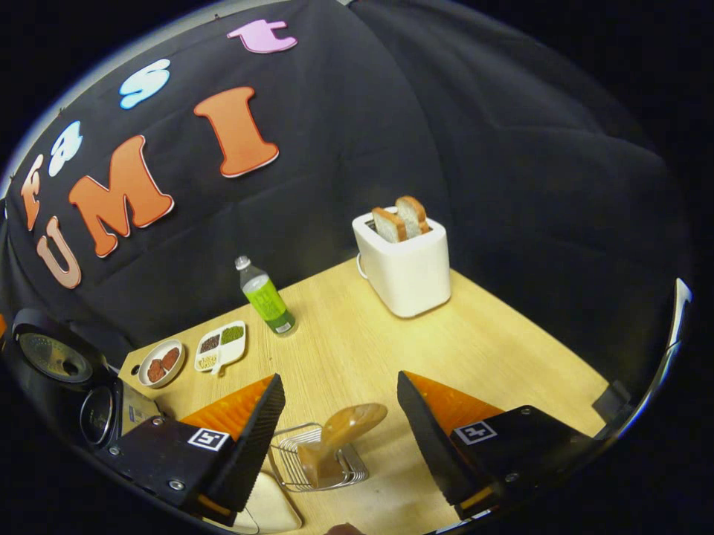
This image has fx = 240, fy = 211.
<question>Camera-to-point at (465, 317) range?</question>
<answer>357 mm.</answer>
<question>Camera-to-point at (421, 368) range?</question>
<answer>303 mm.</answer>
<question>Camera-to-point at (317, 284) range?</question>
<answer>597 mm.</answer>
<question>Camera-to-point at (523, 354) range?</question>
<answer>254 mm.</answer>
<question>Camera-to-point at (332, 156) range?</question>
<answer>551 mm.</answer>
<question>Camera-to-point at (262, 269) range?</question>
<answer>629 mm.</answer>
